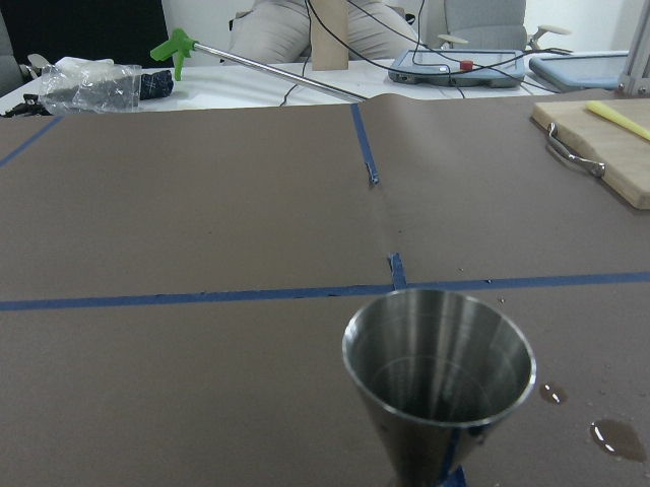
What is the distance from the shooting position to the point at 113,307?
31.3 centimetres

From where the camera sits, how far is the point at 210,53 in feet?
3.552

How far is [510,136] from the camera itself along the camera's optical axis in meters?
0.532

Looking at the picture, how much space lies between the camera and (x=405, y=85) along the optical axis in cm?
106.4

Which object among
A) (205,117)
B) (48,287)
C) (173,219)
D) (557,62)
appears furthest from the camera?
(557,62)

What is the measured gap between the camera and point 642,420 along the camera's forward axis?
0.757 feet

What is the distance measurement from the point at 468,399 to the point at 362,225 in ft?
0.837

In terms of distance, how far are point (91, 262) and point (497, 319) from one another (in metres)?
0.320

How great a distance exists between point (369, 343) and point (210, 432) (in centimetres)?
13.5

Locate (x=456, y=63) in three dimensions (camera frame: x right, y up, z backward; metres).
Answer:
(0.295, 0.413, -1.064)

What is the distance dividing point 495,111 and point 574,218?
266mm

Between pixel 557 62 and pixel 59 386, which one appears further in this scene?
pixel 557 62

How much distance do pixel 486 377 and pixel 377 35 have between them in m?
1.466

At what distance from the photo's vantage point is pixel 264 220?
1.306ft

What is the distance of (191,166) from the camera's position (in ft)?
1.620

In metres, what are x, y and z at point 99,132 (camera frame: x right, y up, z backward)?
(-0.281, 0.141, -0.585)

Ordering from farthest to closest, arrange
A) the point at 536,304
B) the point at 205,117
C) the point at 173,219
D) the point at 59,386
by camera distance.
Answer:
1. the point at 205,117
2. the point at 173,219
3. the point at 536,304
4. the point at 59,386

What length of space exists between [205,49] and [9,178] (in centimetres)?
70.9

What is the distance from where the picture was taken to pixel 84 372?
268 millimetres

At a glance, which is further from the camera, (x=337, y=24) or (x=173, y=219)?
(x=337, y=24)

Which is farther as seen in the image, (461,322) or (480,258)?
(480,258)

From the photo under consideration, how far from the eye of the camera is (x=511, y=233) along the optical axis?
0.369 m

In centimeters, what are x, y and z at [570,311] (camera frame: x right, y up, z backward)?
(15.3, -4.1, -29.5)
